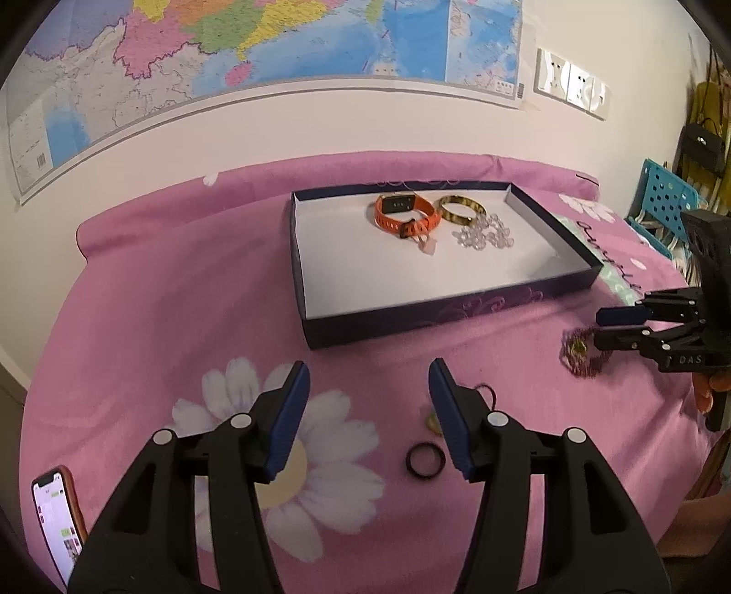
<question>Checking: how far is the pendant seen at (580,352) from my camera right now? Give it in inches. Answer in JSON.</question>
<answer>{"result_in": 7}</answer>
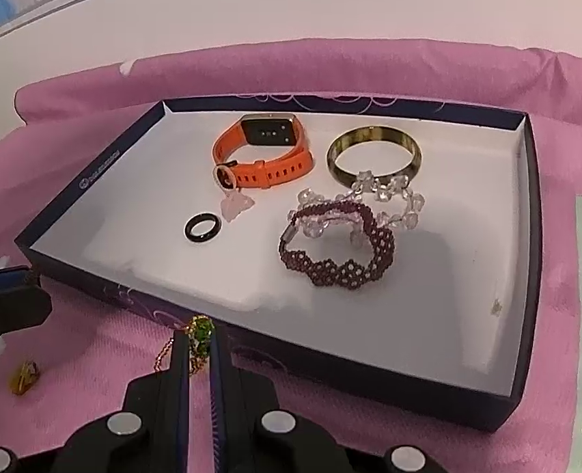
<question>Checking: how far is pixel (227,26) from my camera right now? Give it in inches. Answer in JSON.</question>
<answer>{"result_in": 15}</answer>
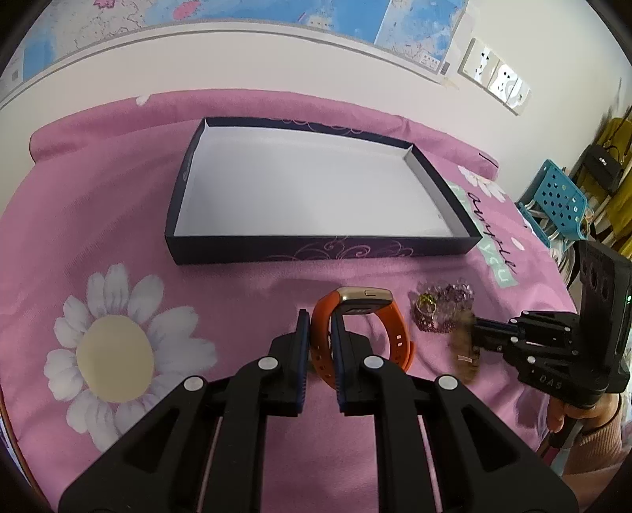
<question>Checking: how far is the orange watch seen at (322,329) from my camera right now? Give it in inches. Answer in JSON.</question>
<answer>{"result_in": 4}</answer>
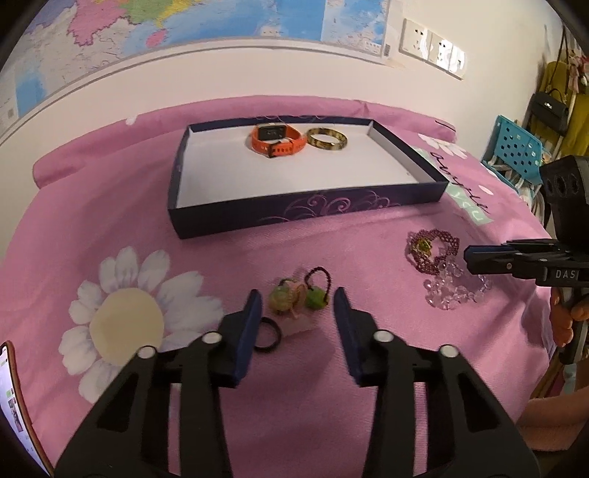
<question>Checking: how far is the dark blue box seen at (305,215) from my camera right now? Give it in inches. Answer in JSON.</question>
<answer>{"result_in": 8}</answer>
